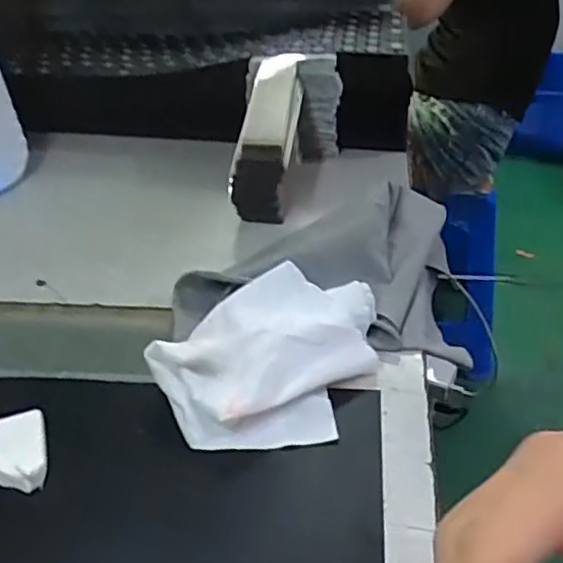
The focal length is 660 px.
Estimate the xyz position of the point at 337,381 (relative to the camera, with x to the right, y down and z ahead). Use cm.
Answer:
(2.9, 5.2, 34.2)

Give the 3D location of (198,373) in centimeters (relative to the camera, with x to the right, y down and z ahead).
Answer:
(-4.1, 4.6, 33.1)

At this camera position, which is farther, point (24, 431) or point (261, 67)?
point (261, 67)

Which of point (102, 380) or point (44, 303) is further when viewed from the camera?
point (44, 303)

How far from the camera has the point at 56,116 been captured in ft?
1.982

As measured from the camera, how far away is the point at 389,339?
1.207 feet

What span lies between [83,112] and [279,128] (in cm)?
23.6

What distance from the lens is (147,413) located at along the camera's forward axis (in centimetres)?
33.4

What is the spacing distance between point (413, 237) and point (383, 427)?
6.57 inches

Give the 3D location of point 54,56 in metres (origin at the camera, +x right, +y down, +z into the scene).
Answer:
(-0.205, -0.203, 0.596)

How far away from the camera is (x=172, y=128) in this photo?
589 millimetres

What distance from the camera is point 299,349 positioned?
33.7 cm

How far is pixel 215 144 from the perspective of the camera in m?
0.582

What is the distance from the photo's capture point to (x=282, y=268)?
1.234ft

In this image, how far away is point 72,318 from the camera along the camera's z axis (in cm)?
40.7

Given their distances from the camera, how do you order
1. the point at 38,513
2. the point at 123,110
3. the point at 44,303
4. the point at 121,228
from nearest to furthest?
the point at 38,513
the point at 44,303
the point at 121,228
the point at 123,110

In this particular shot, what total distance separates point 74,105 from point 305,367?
14.93 inches

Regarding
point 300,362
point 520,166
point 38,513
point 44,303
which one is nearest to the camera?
point 38,513

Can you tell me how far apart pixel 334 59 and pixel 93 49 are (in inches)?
9.49

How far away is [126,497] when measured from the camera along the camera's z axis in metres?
0.304

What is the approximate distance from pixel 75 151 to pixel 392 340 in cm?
36.2

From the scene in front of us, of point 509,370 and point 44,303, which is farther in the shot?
point 509,370

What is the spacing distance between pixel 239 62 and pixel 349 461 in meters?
0.342
